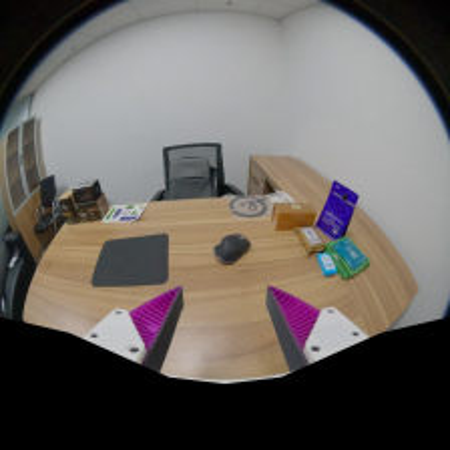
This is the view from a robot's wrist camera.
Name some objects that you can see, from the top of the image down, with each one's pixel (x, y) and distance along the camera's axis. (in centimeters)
black mesh office chair: [195, 169], 108.7 cm
wooden cabinet: [258, 181], 127.4 cm
orange cardboard box: [286, 215], 57.4 cm
purple package: [334, 219], 55.3 cm
black computer mouse: [232, 248], 48.5 cm
small blue packet: [346, 250], 47.2 cm
black mouse pad: [139, 260], 48.2 cm
small blue packet: [324, 260], 46.4 cm
green packet: [350, 262], 43.6 cm

